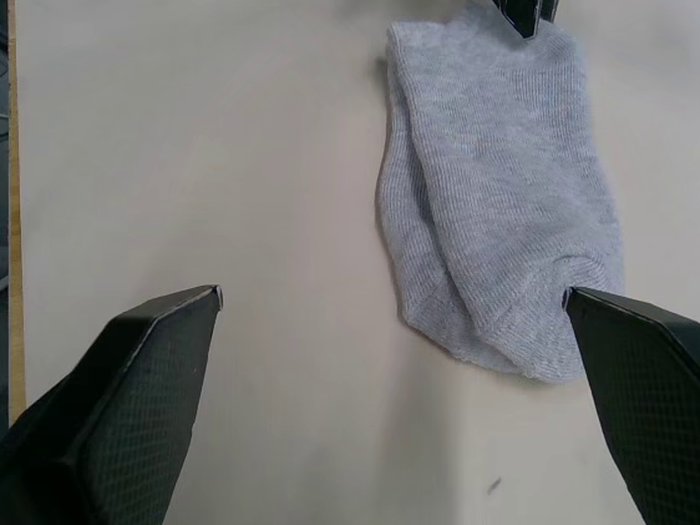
**how much farther is the spot at (x=399, y=30) compared to the spot at (x=34, y=222)
Reply in plain English.**
Just about 3.1 cm.

**Of the spot at (x=192, y=378) and the spot at (x=360, y=178), which lies nearer to the camera? Reply in plain English.**
the spot at (x=192, y=378)

**I'd like the distance from the camera to the spot at (x=15, y=155). Reply in plain English.**
19.8 cm, roughly.

**What's the camera depth reading for the spot at (x=627, y=433)? Reply in plain English.**
It's roughly 7.7 cm from the lens.

**what is distance of the spot at (x=581, y=294) to the camera
Reply in plain English.**
Depth: 9.7 cm.

